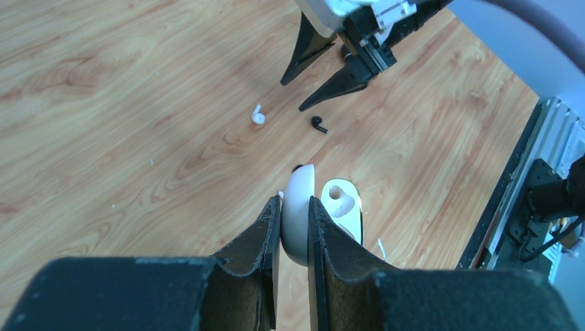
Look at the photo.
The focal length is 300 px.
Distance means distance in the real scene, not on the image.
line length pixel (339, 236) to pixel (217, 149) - 32 cm
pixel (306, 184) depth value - 14 cm
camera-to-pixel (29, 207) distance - 31 cm
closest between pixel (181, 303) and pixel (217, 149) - pixel (181, 303)
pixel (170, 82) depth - 40 cm
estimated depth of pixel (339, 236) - 10 cm
